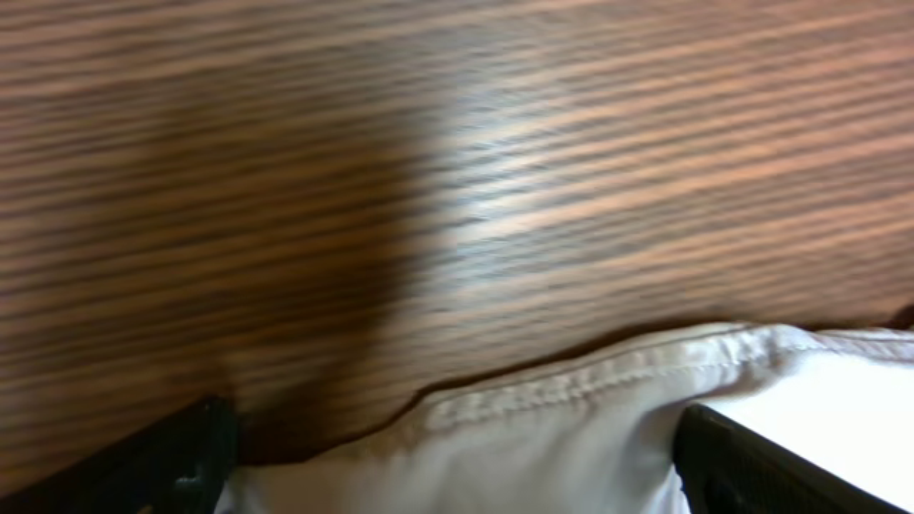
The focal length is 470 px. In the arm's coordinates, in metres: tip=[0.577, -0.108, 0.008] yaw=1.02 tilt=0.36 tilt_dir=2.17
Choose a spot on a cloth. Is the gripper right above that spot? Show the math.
Cloth: pixel (544, 441)
Going straight down, the gripper lands at: (449, 404)
Offset right in the image ≈ 0.020 m
Offset up in the image ≈ -0.009 m
Image right, in the arm's axes = (cos(yaw), sin(yaw)) = (cos(1.02), sin(1.02)) = (0.523, 0.852)
Image up, in the arm's axes = (-sin(yaw), cos(yaw)) = (-0.852, 0.523)
Move = offset right × image right + offset up × image up = 0.020 × (0.523, 0.852) + (-0.009) × (-0.852, 0.523) = (0.018, 0.012) m
Goal = tip + move = (0.577, -0.108) + (0.018, 0.012) = (0.595, -0.096) m
Distance to move = √(0.018² + 0.012²) = 0.022 m
Lined up (within 0.02 m)? 0.022 ≥ 0.02, so no
